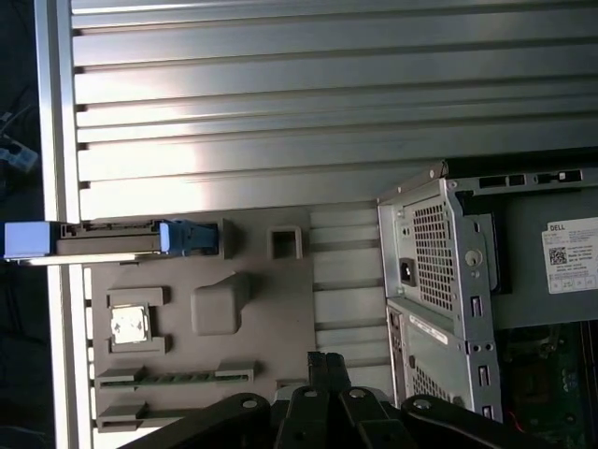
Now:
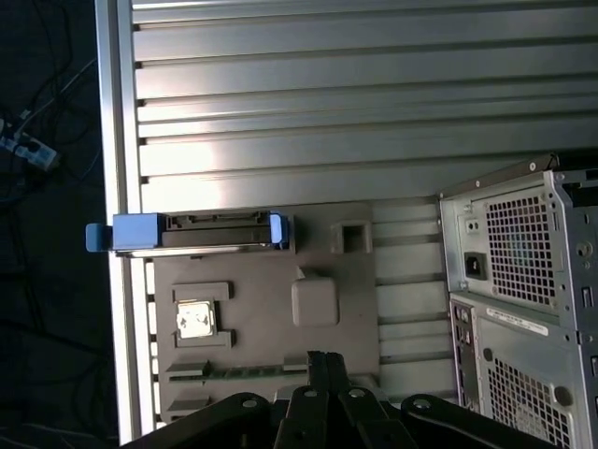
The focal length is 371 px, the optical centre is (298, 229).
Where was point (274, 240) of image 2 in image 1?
[163, 249]
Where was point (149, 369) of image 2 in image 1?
[86, 374]
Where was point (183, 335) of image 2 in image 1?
[117, 340]
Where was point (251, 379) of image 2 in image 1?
[182, 384]
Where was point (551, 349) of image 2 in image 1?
[451, 358]
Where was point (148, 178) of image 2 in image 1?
[88, 183]
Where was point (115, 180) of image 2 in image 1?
[53, 185]
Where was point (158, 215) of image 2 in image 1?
[51, 223]
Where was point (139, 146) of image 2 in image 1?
[78, 151]
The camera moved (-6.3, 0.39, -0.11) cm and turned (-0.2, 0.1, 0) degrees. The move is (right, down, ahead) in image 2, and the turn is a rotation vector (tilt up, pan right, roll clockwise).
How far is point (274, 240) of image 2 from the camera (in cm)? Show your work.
In image 1: (163, 249)
Lens distortion: small
With the camera's turn undone = (163, 249) rotated by (0.2, -0.1, 0) degrees = (162, 248)
Parallax in x = 162 − 274 = -112 px
Pixels from centre = 162 − 298 = -136 px
Depth = (focal length × move right − pixels from centre × move ahead) / parallax = (371 × (-6.3) − (-136) × (-0.11)) / (-112) = (-2337.3 − 14.96) / (-112) = -2352.26 / (-112) = 21.0 cm
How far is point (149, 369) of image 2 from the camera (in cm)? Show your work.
In image 1: (86, 374)
Lens distortion: small
With the camera's turn undone = (86, 374) rotated by (0.2, -0.1, 0) degrees = (85, 373)
Parallax in x = 85 − 149 = -64 px
Pixels from centre = 85 − 298 = -213 px
Depth = (focal length × move right − pixels from centre × move ahead) / parallax = (371 × (-6.3) − (-213) × (-0.11)) / (-64) = (-2337.3 − 23.43) / (-64) = -2360.73 / (-64) = 36.9 cm
